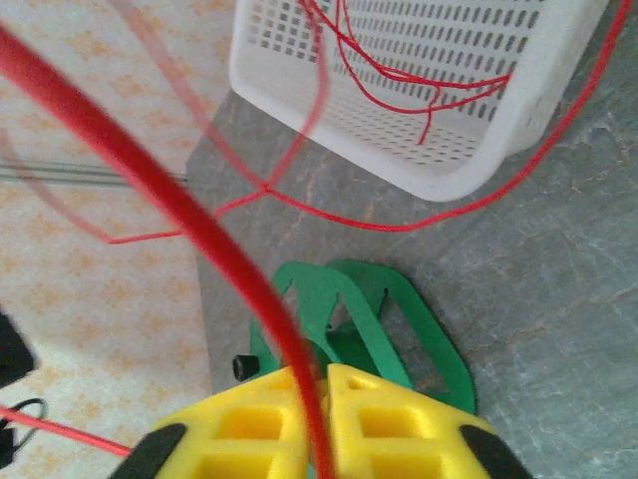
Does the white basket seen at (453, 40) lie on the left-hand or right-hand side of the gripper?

For the white basket seen at (453, 40), it's right.

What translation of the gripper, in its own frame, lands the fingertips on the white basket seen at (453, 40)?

Move the gripper 10.4 cm to the right, 7.8 cm up and 27.9 cm forward.

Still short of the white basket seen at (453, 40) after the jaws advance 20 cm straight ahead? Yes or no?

Yes

